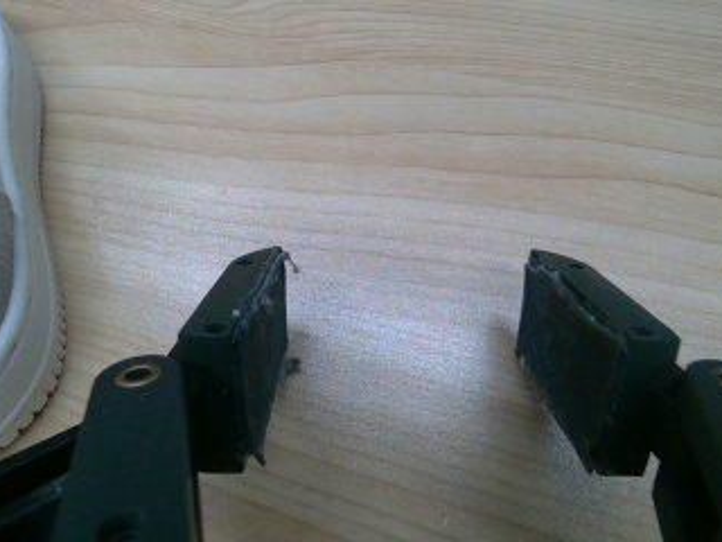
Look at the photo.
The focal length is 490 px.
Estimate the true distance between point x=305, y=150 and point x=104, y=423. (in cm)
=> Around 9.8 cm.
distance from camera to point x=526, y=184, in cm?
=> About 13.2 cm.
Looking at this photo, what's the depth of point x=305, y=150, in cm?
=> The depth is 13.7 cm.
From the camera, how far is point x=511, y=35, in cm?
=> Depth: 16.2 cm.
